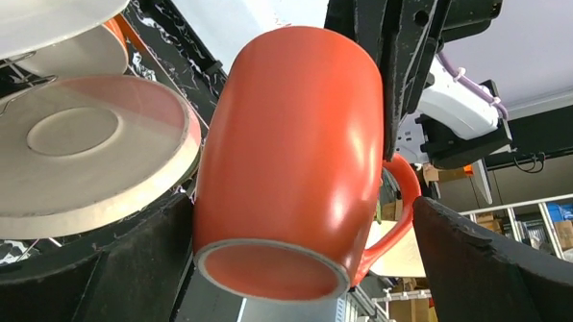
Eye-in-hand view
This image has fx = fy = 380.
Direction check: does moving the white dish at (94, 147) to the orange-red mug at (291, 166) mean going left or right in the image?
right
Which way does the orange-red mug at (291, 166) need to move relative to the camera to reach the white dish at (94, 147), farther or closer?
farther
